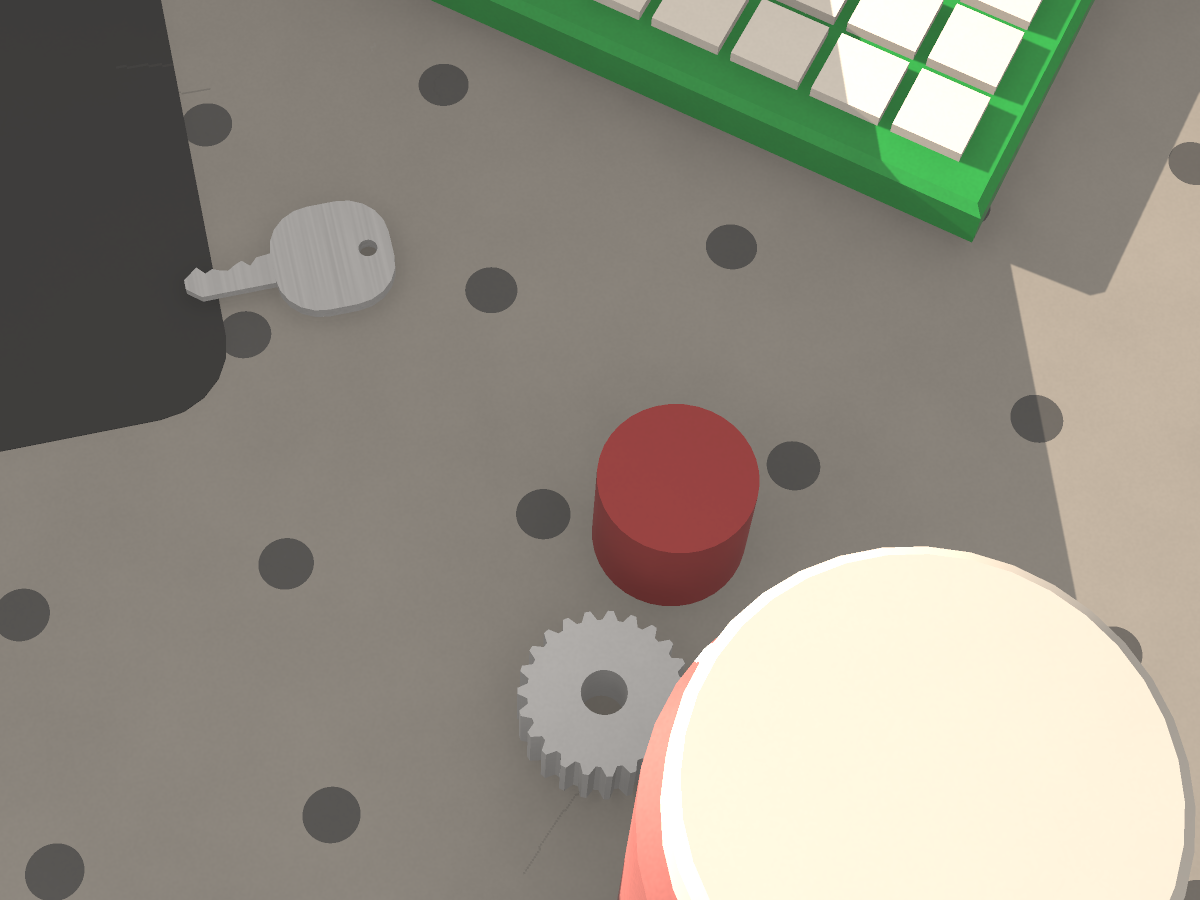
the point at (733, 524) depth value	43.2 cm
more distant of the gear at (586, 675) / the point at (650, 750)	The gear at (586, 675)
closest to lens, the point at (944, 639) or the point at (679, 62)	The point at (944, 639)
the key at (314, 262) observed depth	48.1 cm
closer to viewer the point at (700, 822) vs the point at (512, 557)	The point at (700, 822)
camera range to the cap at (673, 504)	43.3 cm
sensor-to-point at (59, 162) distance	49.2 cm
